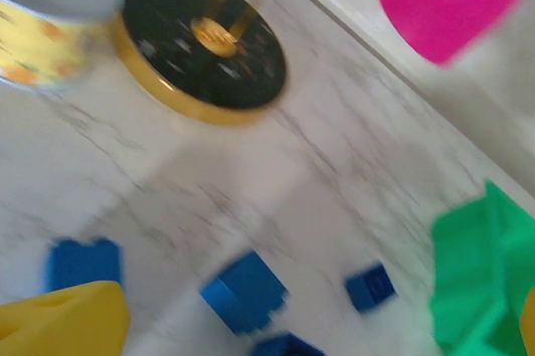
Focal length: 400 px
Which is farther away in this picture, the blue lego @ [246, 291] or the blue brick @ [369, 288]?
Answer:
the blue brick
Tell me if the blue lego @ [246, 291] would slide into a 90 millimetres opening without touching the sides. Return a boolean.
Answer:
true
